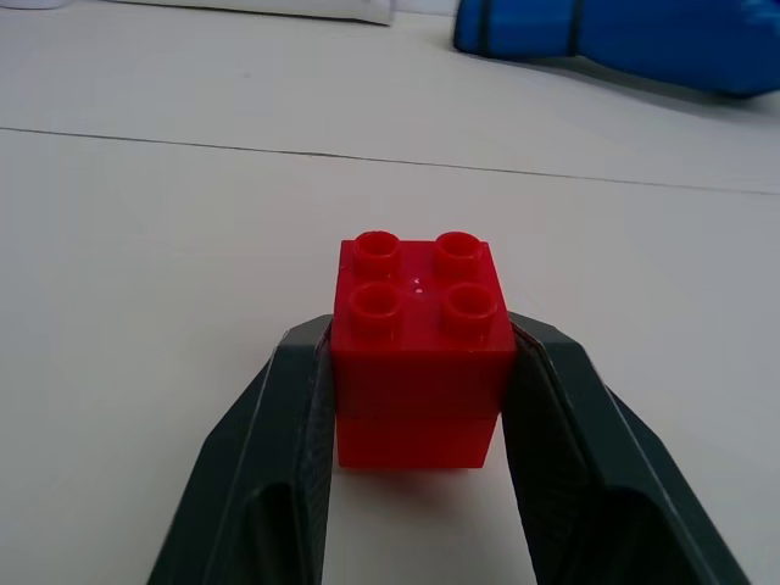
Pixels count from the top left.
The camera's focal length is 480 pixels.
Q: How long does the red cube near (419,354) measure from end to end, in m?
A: 0.046
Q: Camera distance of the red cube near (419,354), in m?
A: 0.076
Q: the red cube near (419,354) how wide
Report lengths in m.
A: 0.029
